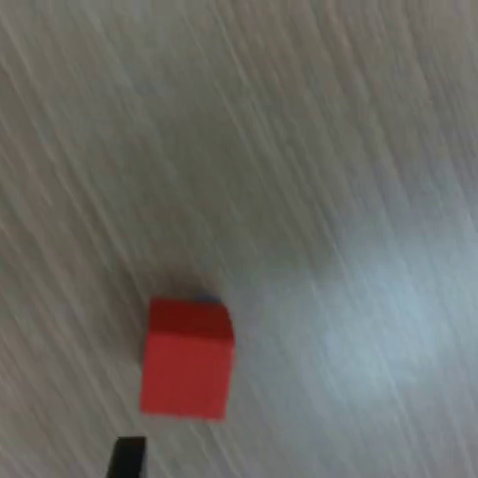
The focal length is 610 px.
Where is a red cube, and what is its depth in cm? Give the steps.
Location: (190, 334)
Edge pixels: (183, 415), (194, 302)
Span in pixels = sqrt((194 - 183)**2 + (415 - 302)**2) = 114 px
True span ~ 3.4 cm
Depth = focal length * true span / span in pixels = 610 * 3.4 / 114 = 18.2 cm
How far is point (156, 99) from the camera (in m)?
0.17
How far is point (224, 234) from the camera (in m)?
0.19
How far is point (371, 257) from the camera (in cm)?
19.5
